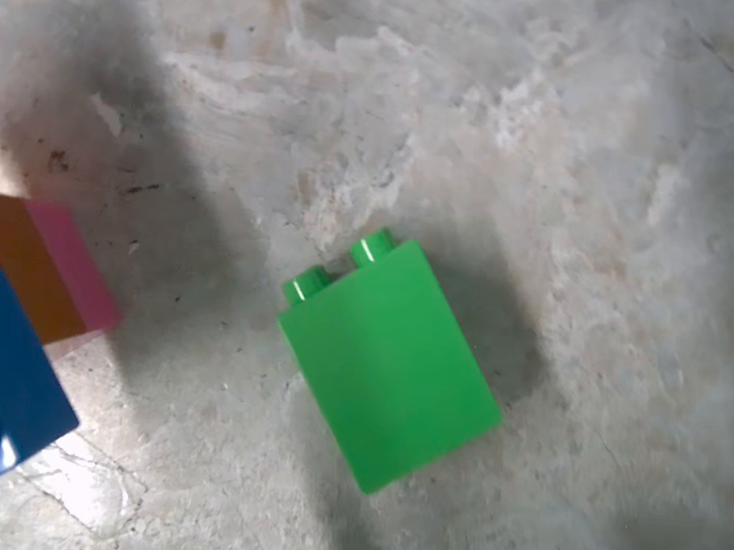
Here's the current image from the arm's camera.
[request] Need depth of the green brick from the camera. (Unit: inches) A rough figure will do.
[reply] 4 inches
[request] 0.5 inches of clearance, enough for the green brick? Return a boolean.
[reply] False
